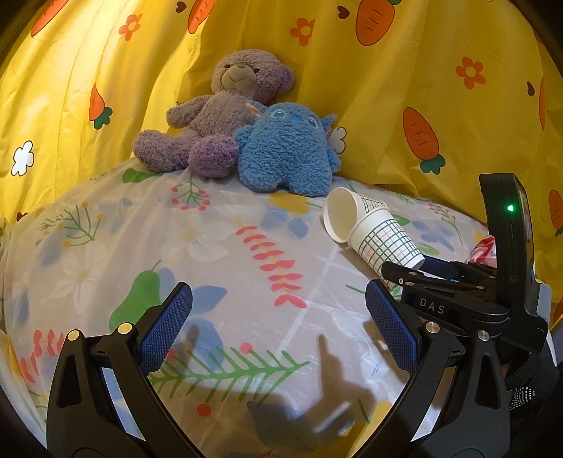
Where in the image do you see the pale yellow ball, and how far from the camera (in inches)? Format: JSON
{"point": null, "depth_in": null}
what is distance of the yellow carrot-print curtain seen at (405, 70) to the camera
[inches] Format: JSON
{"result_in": 9.8}
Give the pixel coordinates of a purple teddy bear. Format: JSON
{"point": [225, 116]}
